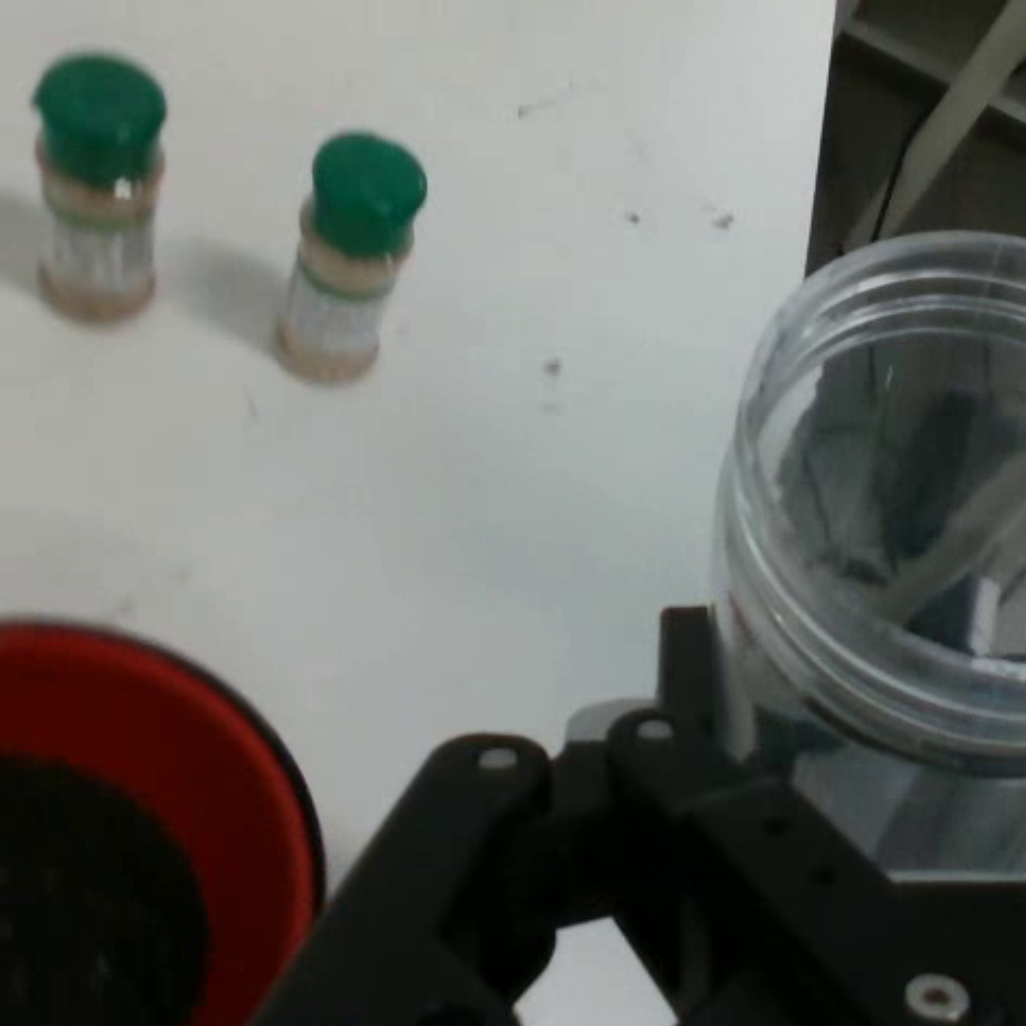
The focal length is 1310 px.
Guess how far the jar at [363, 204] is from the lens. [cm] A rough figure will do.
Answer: 41
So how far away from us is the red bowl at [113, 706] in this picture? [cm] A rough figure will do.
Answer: 37
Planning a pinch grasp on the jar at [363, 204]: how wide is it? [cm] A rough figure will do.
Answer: 3
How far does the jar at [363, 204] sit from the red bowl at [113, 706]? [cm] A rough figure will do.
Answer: 17
